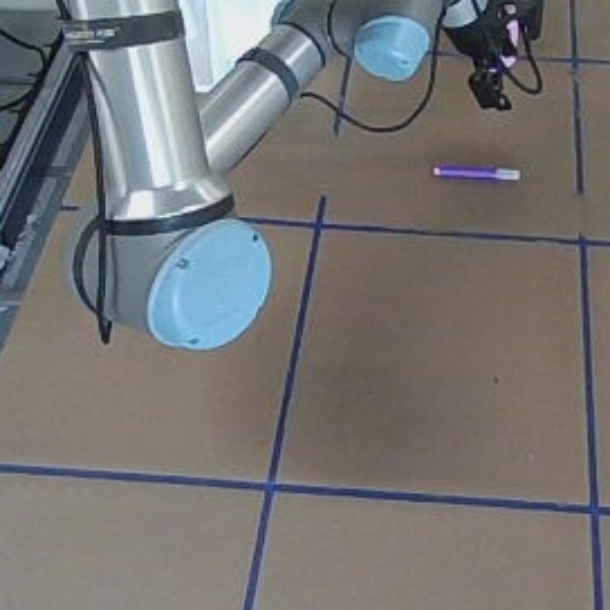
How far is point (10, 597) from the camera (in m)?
0.952
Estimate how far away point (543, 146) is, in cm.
134.9
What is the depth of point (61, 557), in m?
0.976
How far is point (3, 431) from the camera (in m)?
1.063
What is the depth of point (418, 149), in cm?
134.2
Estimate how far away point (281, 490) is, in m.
1.024
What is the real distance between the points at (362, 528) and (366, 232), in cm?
44.6
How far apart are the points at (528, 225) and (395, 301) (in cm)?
24.2
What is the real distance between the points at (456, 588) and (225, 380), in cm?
40.6
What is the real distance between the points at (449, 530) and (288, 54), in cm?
59.5
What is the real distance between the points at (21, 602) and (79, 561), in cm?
7.2
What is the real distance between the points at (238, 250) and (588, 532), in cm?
56.7
